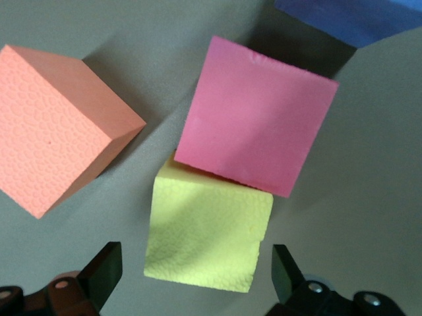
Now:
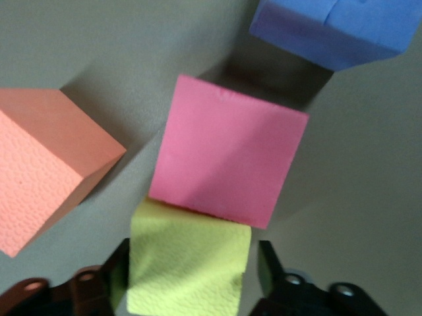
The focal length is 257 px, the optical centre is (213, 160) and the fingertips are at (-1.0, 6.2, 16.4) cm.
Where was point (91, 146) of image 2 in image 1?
[116, 114]
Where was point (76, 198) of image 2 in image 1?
[98, 166]
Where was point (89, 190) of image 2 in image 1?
[109, 161]
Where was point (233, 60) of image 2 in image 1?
[256, 34]
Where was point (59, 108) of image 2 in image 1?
[83, 76]
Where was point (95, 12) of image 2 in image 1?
out of view
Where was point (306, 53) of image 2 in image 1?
[331, 28]
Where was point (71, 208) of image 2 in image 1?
[90, 180]
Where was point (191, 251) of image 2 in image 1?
[212, 215]
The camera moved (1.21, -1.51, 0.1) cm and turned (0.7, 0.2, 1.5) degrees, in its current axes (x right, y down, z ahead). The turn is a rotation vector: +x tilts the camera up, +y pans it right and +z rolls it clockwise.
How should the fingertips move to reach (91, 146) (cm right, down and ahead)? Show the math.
In image 1: (116, 114)
Lens distortion: small
With the camera's turn undone = (116, 114) rotated by (-0.7, -0.2, -1.5) degrees = (114, 120)
Shift in y = 120 - 146 = -26 px
Pixels from centre = 120 - 160 = -40 px
Depth = (focal length * move down - pixels from centre * move ahead) / shift = (257 * (-1.51) - (-40) * 0.1) / (-26) = (-388.07 - (-4)) / (-26) = -384.07 / (-26) = 14.8 cm
Right of the camera = (x - centre x) * depth / focal length = (91 - 213) * 14.8 / 257 = -7.0 cm
Down from the camera = (y - centre y) * depth / focal length = (146 - 160) * 14.8 / 257 = -0.8 cm
Offset = (right, down, depth) - fingertips = (-7.0, -0.8, 14.8) - (-1.0, 6.2, 16.4) = (-6.0, -7.0, -1.6) cm
Between the fingers? no
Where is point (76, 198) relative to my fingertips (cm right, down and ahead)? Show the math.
In image 1: (98, 166)
Lens distortion: small
With the camera's turn undone = (98, 166) rotated by (-0.7, -0.2, -1.5) degrees = (97, 172)
Shift in y = 172 - 198 = -26 px
Pixels from centre = 172 - 160 = 12 px
Depth = (focal length * move down - pixels from centre * move ahead) / shift = (257 * (-1.51) - 12 * 0.1) / (-26) = (-388.07 - 1.2) / (-26) = -389.27 / (-26) = 15.0 cm
Right of the camera = (x - centre x) * depth / focal length = (76 - 213) * 15.0 / 257 = -8.0 cm
Down from the camera = (y - centre y) * depth / focal length = (198 - 160) * 15.0 / 257 = 2.2 cm
Offset = (right, down, depth) - fingertips = (-8.0, 2.2, 15.0) - (-1.0, 6.2, 16.4) = (-7.0, -4.0, -1.4) cm
Between the fingers? no
